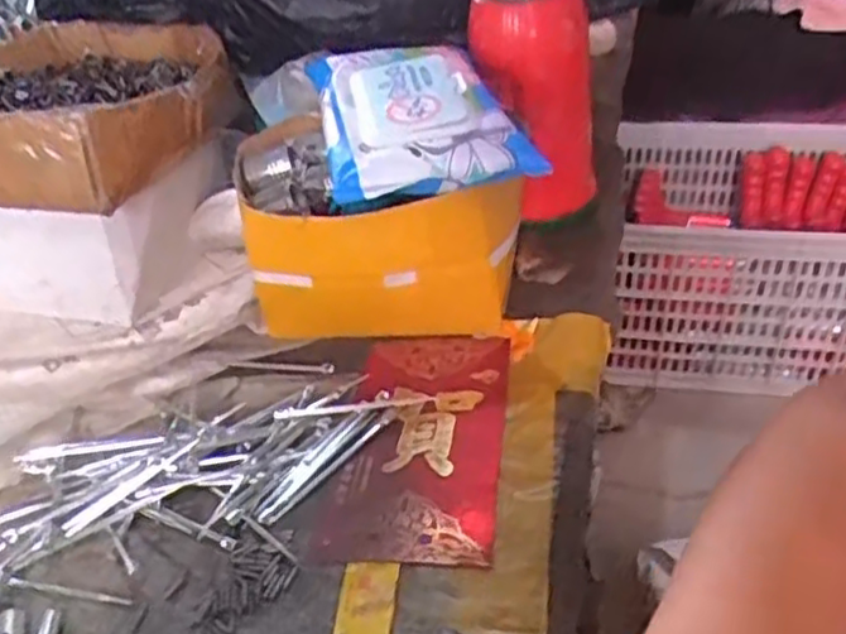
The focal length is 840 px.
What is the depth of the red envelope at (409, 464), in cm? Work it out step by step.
Edges: (411, 339), (411, 564)
Actual span: about 11.9 cm
Span in the image = 564 - 339 = 225 px
Distance = focal length * actual span / span in the image = 840 * 11.9 / 225 = 44.4 cm
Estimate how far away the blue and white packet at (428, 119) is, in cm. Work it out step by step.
Edges: (332, 200), (548, 161)
Actual span: about 12.8 cm
Span in the image = sqrt((548 - 332)^2 + (200 - 161)^2) = 219 px
Distance = focal length * actual span / span in the image = 840 * 12.8 / 219 = 49.1 cm
